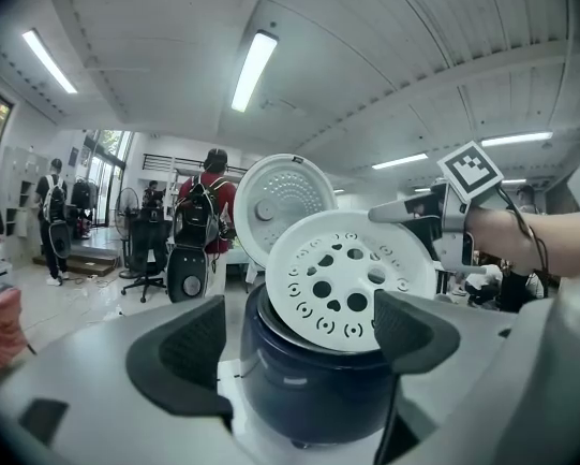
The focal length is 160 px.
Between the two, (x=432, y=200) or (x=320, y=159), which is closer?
(x=432, y=200)

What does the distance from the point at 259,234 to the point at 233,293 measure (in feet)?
7.512

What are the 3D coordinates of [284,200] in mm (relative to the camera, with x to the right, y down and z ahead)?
(-13, -75, 370)

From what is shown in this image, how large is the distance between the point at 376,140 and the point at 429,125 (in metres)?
1.065

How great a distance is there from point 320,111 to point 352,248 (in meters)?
2.765

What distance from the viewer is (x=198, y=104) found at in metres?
1.984

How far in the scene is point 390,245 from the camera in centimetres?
20.1

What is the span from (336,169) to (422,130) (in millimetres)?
2615

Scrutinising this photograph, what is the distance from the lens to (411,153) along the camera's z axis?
2873 mm

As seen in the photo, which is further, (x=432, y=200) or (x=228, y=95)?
(x=228, y=95)

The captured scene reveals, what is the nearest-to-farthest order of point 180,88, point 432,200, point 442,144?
point 432,200, point 180,88, point 442,144

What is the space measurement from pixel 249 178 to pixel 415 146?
12.892 feet

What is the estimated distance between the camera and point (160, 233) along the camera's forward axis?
1.795m

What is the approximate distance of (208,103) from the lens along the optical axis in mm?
1981

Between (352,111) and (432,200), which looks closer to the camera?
(432,200)

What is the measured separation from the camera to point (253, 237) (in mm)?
327

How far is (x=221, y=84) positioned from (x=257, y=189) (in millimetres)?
2414

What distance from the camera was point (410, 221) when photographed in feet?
0.622

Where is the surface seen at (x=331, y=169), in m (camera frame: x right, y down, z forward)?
(1.202, -1.832, 4.353)

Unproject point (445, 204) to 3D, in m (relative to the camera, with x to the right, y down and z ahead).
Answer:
(0.174, -0.028, 0.134)

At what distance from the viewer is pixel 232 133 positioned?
299.3 centimetres

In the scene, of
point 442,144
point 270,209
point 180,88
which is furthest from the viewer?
point 442,144

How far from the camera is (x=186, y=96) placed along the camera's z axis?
5.687 feet
